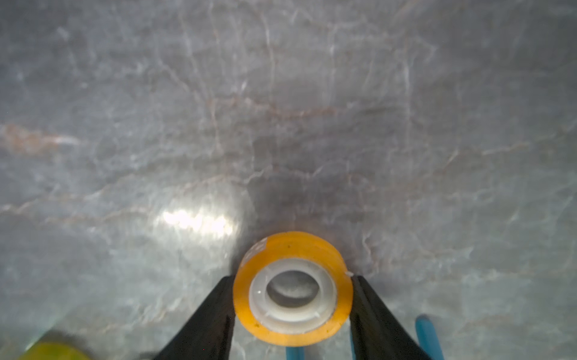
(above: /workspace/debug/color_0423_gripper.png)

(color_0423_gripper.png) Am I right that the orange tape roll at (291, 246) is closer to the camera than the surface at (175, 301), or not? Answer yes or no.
Yes.

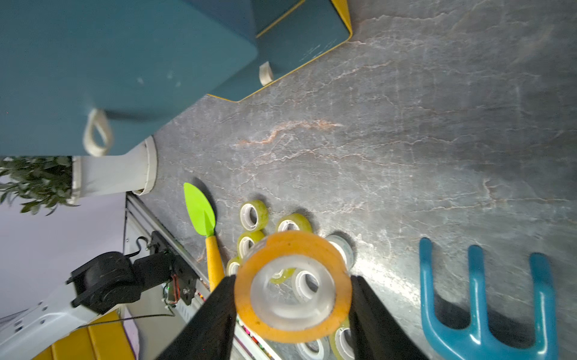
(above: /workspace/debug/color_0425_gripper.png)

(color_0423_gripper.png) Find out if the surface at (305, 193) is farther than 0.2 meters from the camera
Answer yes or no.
No.

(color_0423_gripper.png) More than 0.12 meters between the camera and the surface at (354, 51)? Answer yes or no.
No.

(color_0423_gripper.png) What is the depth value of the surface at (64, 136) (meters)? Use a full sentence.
Relative to the camera, the surface at (64, 136) sits at a depth of 0.081 meters.

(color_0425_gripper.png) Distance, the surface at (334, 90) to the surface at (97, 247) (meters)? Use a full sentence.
The surface at (334, 90) and the surface at (97, 247) are 0.783 meters apart.

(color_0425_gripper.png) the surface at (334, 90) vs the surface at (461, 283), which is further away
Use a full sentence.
Between the surface at (334, 90) and the surface at (461, 283), the object deeper in the scene is the surface at (334, 90).

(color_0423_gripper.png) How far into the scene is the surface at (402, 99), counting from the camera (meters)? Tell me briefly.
The surface at (402, 99) is at a depth of 0.076 meters.

